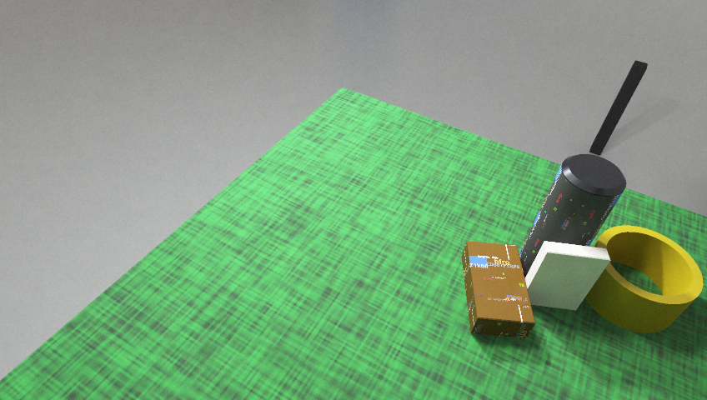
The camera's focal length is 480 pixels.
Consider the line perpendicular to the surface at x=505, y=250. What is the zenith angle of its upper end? around 0 degrees
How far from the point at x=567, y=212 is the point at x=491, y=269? around 4 inches
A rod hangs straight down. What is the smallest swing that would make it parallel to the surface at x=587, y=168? around 90 degrees
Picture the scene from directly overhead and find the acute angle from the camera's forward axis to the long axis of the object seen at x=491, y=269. around 0 degrees
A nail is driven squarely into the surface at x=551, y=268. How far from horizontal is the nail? around 0 degrees
